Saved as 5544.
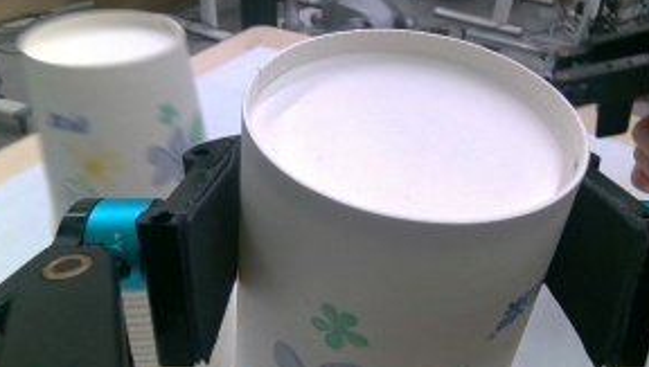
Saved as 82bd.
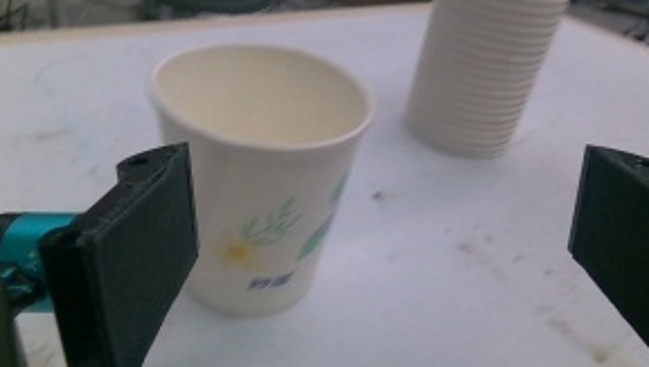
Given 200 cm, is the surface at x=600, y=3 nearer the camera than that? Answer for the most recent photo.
No.

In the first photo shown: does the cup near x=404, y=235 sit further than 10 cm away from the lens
No.

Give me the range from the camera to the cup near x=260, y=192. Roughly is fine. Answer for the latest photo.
14 cm.

